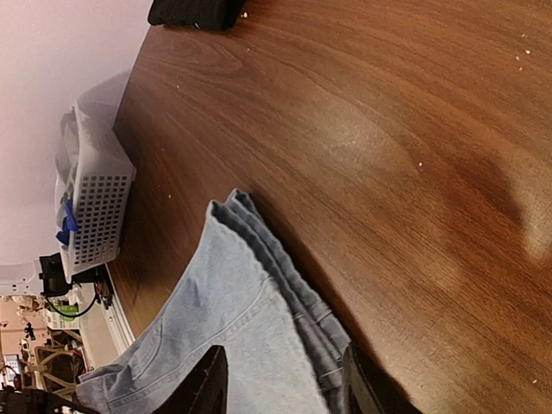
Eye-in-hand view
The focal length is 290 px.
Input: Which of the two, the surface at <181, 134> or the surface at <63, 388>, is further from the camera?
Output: Checking the surface at <181, 134> against the surface at <63, 388>, the farther from the camera turns out to be the surface at <63, 388>.
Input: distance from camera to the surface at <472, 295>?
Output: From the lens, the surface at <472, 295> is about 0.133 m away.
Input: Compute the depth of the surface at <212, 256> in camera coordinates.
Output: The range from the camera to the surface at <212, 256> is 0.260 m.
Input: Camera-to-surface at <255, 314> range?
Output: In this image, the depth of the surface at <255, 314> is roughly 0.224 m.
